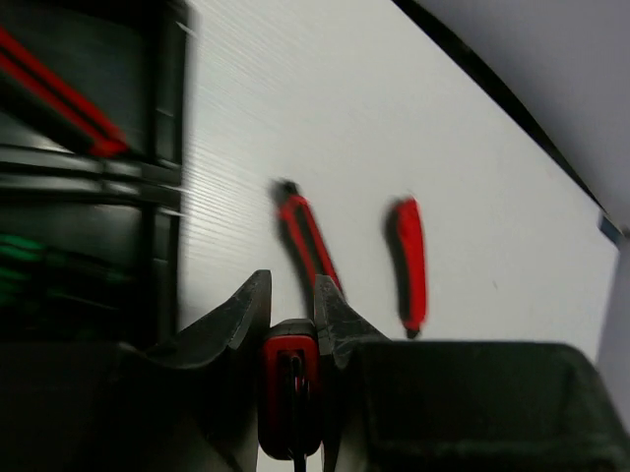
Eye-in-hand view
> Estimate depth: pixel (467, 194). Give it in millimetres. No need to be exact.
476 millimetres
> How much more distant from the viewpoint is pixel (514, 28) than pixel (220, 207)? Give it in millimetres. No need to be exact.
113 millimetres
> What's the z-distance of pixel (588, 16) from the camera? Give it in millimetres. No need to be exact.
377 millimetres
> Work out whether pixel (271, 262) or pixel (153, 196) is the more distant one.
Pixel (271, 262)
> Measure pixel (203, 71) to pixel (467, 194), straight line. Give it in millimetres. No need to be exact.
339 millimetres
> distance camera pixel (203, 71)
Give it in millimetres. No need to be exact.
292 millimetres
